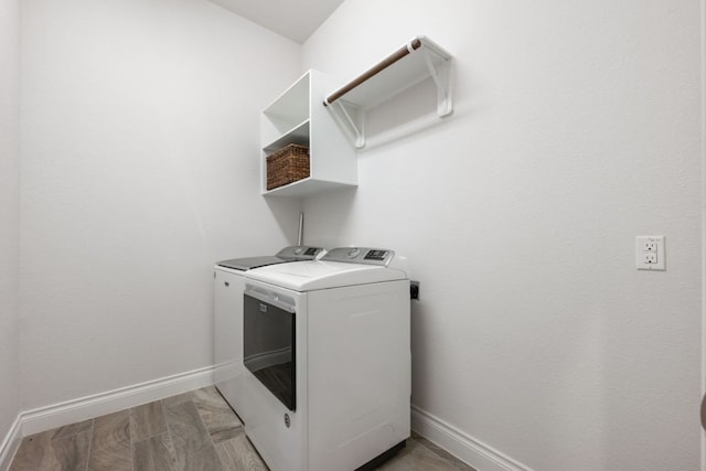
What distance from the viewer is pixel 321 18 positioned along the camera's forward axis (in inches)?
90.0

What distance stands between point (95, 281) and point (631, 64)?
8.49 feet

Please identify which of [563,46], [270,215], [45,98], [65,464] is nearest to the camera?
[563,46]

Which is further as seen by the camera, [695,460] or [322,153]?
[322,153]

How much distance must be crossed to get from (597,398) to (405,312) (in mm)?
742

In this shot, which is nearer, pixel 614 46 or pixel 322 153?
pixel 614 46

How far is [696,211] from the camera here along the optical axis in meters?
0.82

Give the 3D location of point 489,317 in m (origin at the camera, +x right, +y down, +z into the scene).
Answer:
(0.58, 0.35, 1.29)

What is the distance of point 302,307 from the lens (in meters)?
1.11

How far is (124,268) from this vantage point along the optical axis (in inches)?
71.1

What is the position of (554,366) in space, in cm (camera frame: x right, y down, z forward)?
(73, 48, 110)

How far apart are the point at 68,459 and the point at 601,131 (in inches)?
100

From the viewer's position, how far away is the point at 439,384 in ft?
4.86

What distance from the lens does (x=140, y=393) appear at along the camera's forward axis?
6.01 ft

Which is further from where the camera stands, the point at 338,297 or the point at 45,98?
the point at 45,98

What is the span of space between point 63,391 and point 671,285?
8.83ft

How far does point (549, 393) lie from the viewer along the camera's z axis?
3.64 feet

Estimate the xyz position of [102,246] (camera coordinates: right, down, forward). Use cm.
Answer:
(-145, 6, 174)

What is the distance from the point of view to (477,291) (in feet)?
4.36

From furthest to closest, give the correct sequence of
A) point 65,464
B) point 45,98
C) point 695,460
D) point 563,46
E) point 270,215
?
point 270,215 → point 45,98 → point 65,464 → point 563,46 → point 695,460

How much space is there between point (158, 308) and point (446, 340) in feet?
5.77

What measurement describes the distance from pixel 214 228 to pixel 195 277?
1.16 ft

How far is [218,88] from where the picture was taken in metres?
2.18
